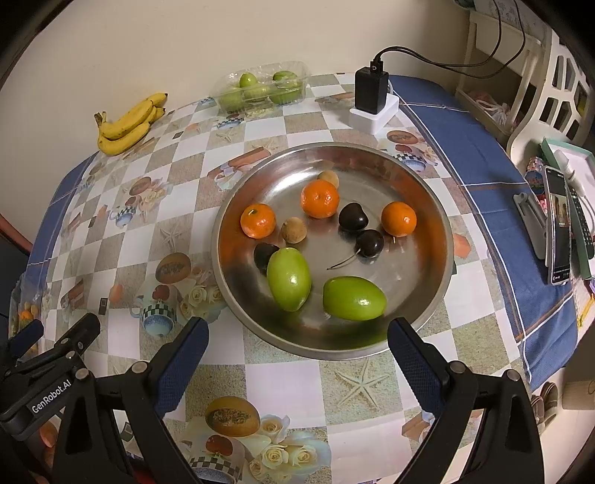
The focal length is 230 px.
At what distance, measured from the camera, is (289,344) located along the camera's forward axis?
159mm

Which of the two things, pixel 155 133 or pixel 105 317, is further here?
pixel 155 133

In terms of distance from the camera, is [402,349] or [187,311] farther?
[187,311]

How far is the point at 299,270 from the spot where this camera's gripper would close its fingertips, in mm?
58

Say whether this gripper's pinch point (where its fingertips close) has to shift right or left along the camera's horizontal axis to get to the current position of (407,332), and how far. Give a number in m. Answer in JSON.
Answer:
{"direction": "right", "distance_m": 0.047}

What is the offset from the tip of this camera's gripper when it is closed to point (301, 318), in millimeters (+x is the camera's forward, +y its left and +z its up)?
(67, -3, -19)

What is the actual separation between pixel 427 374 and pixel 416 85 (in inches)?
23.44

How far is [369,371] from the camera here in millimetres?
169

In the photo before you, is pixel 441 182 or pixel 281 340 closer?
pixel 281 340

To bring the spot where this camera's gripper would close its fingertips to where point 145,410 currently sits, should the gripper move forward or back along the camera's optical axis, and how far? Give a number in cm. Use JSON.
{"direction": "back", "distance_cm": 8.6}

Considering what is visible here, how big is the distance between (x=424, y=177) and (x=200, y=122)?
1.349 feet

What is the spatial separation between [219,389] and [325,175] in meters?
0.241

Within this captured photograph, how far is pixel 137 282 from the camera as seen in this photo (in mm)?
234

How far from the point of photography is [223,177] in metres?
0.285

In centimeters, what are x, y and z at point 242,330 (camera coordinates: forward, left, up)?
(19.9, 5.0, -6.8)

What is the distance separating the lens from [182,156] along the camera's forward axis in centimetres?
32.2

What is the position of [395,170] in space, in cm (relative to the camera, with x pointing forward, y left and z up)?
(22.7, -11.1, 9.6)

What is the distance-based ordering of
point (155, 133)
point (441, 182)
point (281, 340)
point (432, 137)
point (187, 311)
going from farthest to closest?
point (155, 133), point (432, 137), point (441, 182), point (187, 311), point (281, 340)

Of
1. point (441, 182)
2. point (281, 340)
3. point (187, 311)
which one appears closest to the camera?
point (281, 340)

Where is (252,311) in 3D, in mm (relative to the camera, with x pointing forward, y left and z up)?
(183, 37, -46)

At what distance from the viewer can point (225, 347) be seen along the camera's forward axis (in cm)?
19.3

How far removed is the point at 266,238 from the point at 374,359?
0.157m

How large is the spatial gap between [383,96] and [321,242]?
0.796 feet

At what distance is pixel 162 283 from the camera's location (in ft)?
0.752

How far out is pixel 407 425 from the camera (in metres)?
0.137

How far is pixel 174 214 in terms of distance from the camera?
271 mm

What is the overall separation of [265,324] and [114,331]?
210 millimetres
